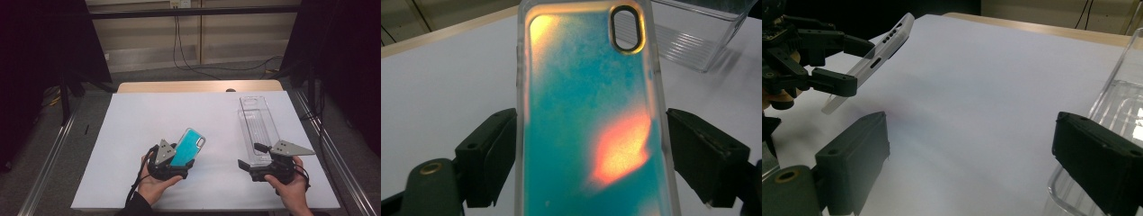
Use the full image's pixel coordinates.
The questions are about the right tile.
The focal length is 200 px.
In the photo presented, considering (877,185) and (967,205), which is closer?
(967,205)

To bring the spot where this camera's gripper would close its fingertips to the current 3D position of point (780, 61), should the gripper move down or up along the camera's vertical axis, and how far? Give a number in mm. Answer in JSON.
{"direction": "up", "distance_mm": 49}

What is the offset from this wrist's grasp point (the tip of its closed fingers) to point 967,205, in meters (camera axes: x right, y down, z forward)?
(0.005, 0.084, 0.067)

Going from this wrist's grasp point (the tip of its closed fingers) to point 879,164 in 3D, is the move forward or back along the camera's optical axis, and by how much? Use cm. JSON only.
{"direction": "back", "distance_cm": 3.3}

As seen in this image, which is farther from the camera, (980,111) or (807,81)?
(980,111)

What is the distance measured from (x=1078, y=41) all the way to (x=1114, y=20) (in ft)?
3.862

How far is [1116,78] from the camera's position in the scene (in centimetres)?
26.7

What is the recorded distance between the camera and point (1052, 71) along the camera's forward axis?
1.021 ft

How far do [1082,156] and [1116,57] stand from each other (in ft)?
1.087

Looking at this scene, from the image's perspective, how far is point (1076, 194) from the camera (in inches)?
6.74

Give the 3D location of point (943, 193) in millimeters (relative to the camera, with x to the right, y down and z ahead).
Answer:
(-8, 85, 191)

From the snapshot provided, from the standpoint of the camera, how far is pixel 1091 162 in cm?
7.0

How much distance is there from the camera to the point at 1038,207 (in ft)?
0.555

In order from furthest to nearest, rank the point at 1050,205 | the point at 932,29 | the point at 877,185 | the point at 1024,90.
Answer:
the point at 932,29
the point at 1024,90
the point at 877,185
the point at 1050,205

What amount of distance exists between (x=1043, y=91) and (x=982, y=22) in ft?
1.277

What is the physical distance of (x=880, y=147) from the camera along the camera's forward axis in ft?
0.263

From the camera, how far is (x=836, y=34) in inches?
9.59

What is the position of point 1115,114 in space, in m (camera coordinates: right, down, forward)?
(0.194, 0.008, 0.230)

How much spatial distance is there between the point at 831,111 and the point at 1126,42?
0.526m

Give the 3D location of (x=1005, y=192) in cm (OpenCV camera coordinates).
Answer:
(5.0, 7.9, 18.3)

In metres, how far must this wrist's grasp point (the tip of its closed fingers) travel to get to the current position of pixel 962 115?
0.157

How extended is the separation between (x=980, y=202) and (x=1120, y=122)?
18.5 cm

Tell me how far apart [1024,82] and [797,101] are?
1.341 ft

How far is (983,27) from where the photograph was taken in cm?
48.9

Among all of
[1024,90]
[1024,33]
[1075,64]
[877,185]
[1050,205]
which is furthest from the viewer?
[1024,33]

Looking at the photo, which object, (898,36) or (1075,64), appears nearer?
(898,36)

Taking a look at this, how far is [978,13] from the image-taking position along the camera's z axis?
1.403m
